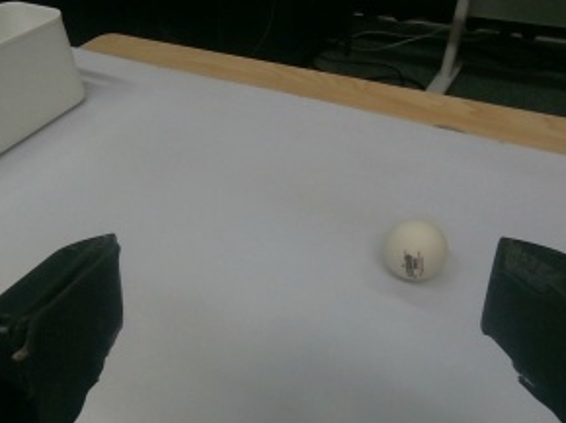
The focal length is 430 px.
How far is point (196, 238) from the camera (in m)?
0.328
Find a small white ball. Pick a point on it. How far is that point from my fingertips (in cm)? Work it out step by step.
Where the fingertips would meet: at (292, 258), depth ≈ 11.2 cm
Small white ball: at (414, 250), depth ≈ 26.3 cm
Forward = object depth - fingertip depth = 26.3 - 11.2 = 15.1 cm
Right of the fingertips ≈ 8.8 cm
Down from the fingertips ≈ 0.4 cm
Total distance = sqrt(forward^2 + right^2 + down^2) = sqrt(15.1^2 + 8.8^2 + 0.4^2) = 17.5 cm
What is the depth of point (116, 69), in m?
0.539
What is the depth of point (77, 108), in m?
0.476
